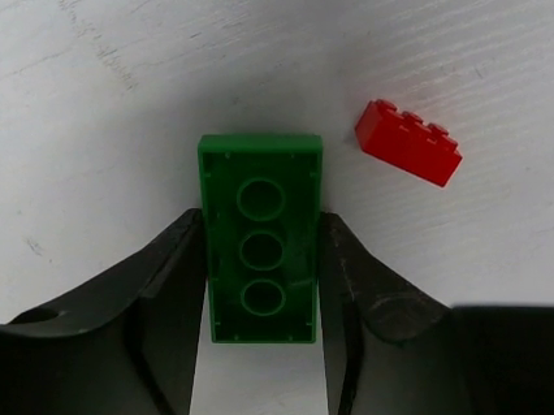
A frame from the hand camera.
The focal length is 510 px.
(1) If this photo were flipped top-to-bottom, on which side would the small red lego located at <416, 147> appear, left or right?
Solution: right
(2) If the arm must approach the green brick located at <260, 180> from the side without crossing over the small red lego located at <416, 147> in the image, should it come from the right or left?
Solution: left
